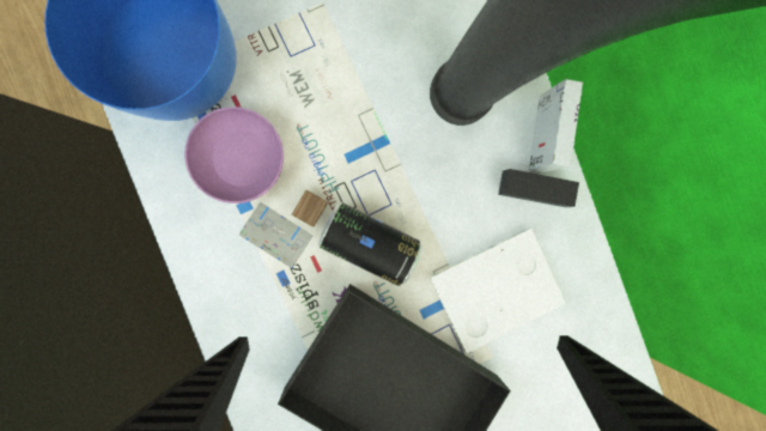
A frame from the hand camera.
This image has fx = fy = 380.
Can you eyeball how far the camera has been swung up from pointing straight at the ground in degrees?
roughly 4 degrees
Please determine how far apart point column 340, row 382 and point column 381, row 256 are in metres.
roughly 0.198m
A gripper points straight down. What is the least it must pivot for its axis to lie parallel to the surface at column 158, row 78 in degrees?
roughly 90 degrees
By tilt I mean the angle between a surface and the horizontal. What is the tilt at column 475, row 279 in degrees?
roughly 0 degrees
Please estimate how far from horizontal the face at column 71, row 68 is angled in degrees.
roughly 88 degrees
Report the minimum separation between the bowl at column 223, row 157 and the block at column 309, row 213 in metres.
roughly 0.037m
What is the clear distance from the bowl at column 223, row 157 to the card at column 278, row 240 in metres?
roughly 0.016m
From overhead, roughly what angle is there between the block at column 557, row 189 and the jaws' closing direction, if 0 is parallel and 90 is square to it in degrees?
roughly 10 degrees
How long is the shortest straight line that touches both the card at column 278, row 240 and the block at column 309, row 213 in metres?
roughly 0.009m
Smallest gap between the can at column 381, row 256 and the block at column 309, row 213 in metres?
roughly 0.014m
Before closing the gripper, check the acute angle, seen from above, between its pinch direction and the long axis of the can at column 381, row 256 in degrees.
roughly 26 degrees
